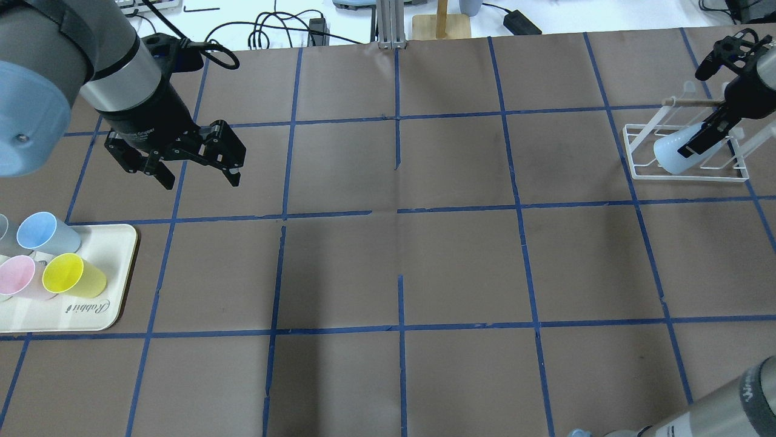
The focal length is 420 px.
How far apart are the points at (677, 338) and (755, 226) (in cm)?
29.8
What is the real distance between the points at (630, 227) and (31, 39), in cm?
91.6
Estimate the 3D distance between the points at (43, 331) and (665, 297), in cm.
117.8
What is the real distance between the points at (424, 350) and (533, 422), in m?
0.214
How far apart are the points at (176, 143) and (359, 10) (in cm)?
92.6
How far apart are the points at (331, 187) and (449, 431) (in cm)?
52.3
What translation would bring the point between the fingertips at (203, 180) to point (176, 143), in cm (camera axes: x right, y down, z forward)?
0.7, -3.5, -8.8
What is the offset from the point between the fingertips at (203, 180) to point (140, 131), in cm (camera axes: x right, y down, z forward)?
-0.2, -3.7, -14.2
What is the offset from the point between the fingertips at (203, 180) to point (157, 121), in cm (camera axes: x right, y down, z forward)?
1.5, -4.8, -14.1
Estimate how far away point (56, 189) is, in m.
0.955
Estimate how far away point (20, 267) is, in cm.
81.9
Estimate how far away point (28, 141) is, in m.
0.272
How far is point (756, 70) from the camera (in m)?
0.606
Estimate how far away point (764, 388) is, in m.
0.307
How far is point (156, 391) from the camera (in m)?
0.764
